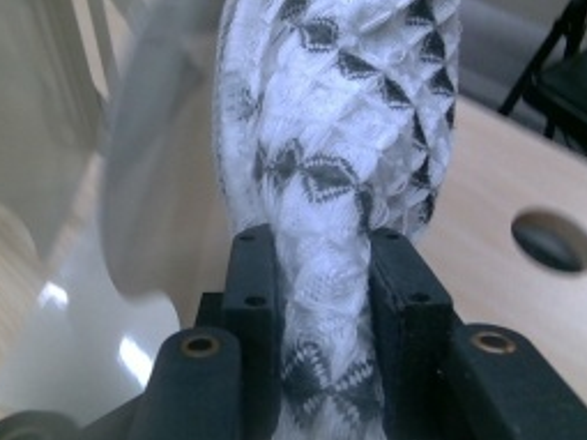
- Is the point at (120, 312) less than 0.2 meters from the camera? Return a boolean.
= False
- How far is the point at (8, 268) from me, looking through this camera in meters? Number only.
= 0.247
- Find the real distance, not the image one, between the point at (463, 376) and the point at (120, 312). Give it in meters. Number only.
= 0.203
- What's the distance from my viewpoint to the point at (74, 40) in meters? Number only.
= 0.238
- quick q: the point at (512, 38) under 0.7 meters from the cam? Return a boolean.
= False
- how far away is the point at (463, 376) from the camera in this shot
Give it in meters. Number only.
= 0.067
